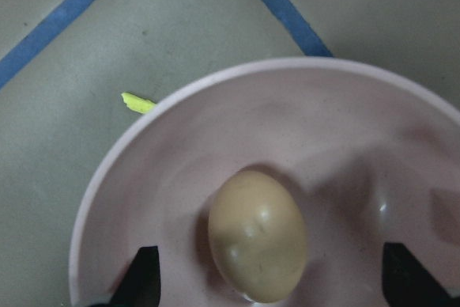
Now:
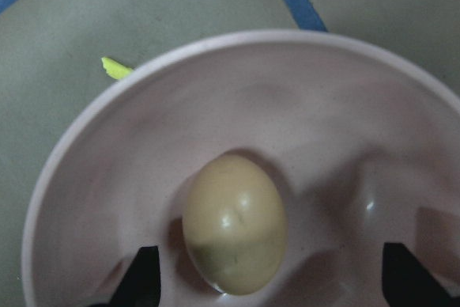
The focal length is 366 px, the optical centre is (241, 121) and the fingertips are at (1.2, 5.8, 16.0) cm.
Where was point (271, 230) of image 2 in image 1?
[291, 238]
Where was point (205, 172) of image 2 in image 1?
[225, 189]
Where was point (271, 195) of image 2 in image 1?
[288, 205]
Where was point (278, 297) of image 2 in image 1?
[306, 303]
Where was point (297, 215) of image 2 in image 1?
[316, 222]
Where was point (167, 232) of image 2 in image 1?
[195, 249]
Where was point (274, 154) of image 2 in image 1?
[289, 166]
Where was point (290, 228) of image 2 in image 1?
[310, 235]
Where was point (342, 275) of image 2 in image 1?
[366, 278]
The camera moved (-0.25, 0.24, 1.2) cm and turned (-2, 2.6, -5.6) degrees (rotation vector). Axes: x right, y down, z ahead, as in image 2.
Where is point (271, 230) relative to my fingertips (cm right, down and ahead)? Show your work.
Match in image 1: (291, 238)
Lens distortion: small
With the camera's turn undone = (291, 238) rotated by (2, -2.6, 5.6) degrees = (263, 227)
Shift in x = 263 - 271 = -8 px, too small to triangulate
Estimated depth: about 14.5 cm
Right of the camera = (x - centre x) * depth / focal length = (271 - 241) * 14.5 / 366 = 1.2 cm
Down from the camera = (y - centre y) * depth / focal length = (230 - 121) * 14.5 / 366 = 4.3 cm
Offset = (right, down, depth) - fingertips = (1.2, 4.3, 14.5) - (1.2, 5.8, 16.0) = (0.0, -1.5, -1.5) cm
Between the fingers? maybe
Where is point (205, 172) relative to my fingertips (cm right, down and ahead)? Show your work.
Match in image 1: (225, 189)
Lens distortion: small
With the camera's turn undone = (225, 189) rotated by (2, -2.6, 5.6) degrees = (203, 173)
Shift in x = 203 - 205 = -2 px, too small to triangulate
Estimated depth: about 15.0 cm
Right of the camera = (x - centre x) * depth / focal length = (205 - 241) * 15.0 / 366 = -1.5 cm
Down from the camera = (y - centre y) * depth / focal length = (172 - 121) * 15.0 / 366 = 2.1 cm
Offset = (right, down, depth) - fingertips = (-1.5, 2.1, 15.0) - (1.2, 5.8, 16.0) = (-2.7, -3.7, -1.0) cm
Between the fingers? no
